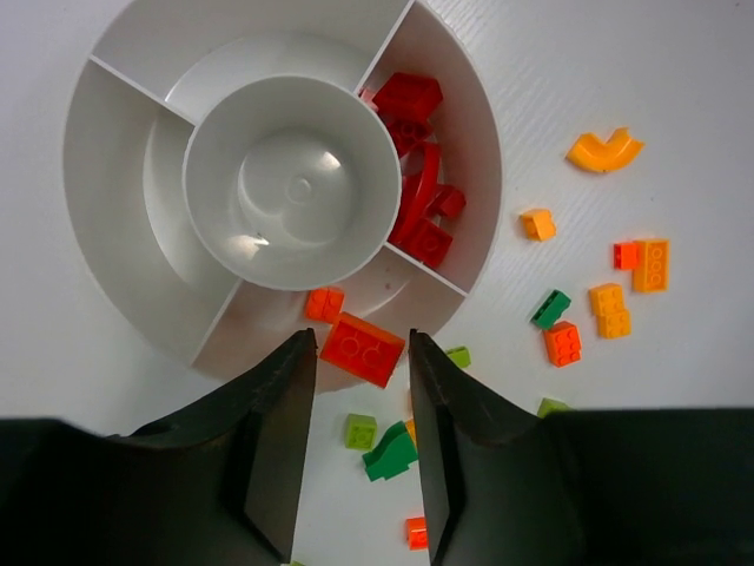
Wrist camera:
Q1. Photographed from the same distance, which would take up fewer pixels in the image, the small orange lego brick at (561,339) or the central cup? Format: JSON
A1. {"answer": "the small orange lego brick"}

Q2. From the camera's view, which way should the small orange lego brick at (561,339) not be slid if it is meant to get closer to the central cup sideways: left or right? Format: JSON
A2. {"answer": "right"}

Q3. To bring the small orange lego brick at (561,339) horizontally closer to the central cup, is moving it rightward in the image the wrong way? Format: JSON
A3. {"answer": "yes"}

Q4. If the gripper ignored the item closer to the image's top edge, which of the central cup or the small orange lego brick at (561,339) would it pick? Format: JSON
A4. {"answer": "the small orange lego brick"}

Q5. Scanning upward from the bottom edge of the image, which of the small orange lego brick at (561,339) or the central cup do you hit first? Format: JSON
A5. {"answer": "the small orange lego brick"}

